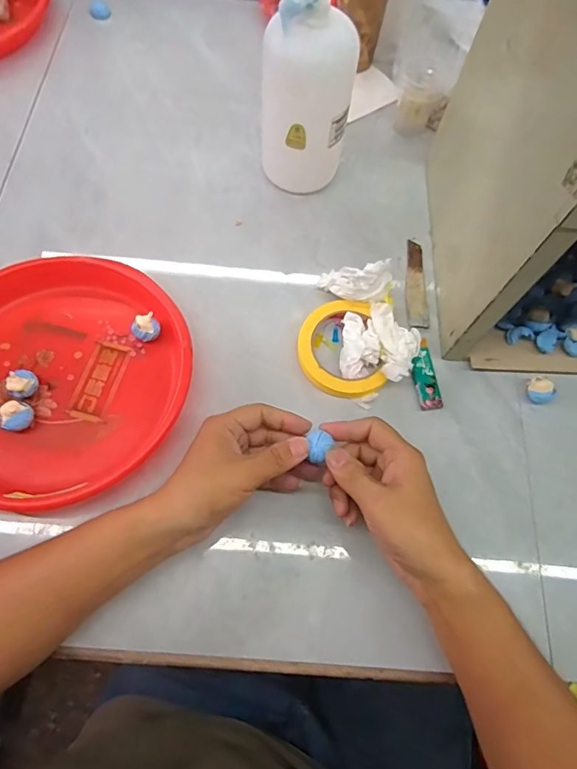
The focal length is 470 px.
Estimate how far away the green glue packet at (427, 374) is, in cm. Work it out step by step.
Opposite edges: (421, 338), (439, 409)
True size ≈ 7.7 cm
Apparent size = √((439 - 421)² + (409 - 338)²) = 73 px
Depth = focal length × true size / apparent size = 470 × 7.7 / 73 = 49.6 cm
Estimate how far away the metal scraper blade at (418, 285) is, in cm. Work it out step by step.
Opposite edges: (410, 239), (419, 328)
True size ≈ 10.3 cm
Apparent size = √((419 - 410)² + (328 - 239)²) = 89 px
Depth = focal length × true size / apparent size = 470 × 10.3 / 89 = 54.4 cm
